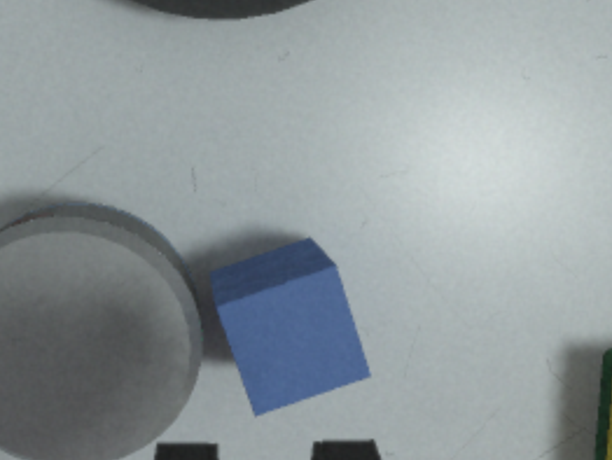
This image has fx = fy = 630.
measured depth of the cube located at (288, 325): 0.198m
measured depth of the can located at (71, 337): 0.189m
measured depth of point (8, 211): 0.210m
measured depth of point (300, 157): 0.227m
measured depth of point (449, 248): 0.246m
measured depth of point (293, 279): 0.195m
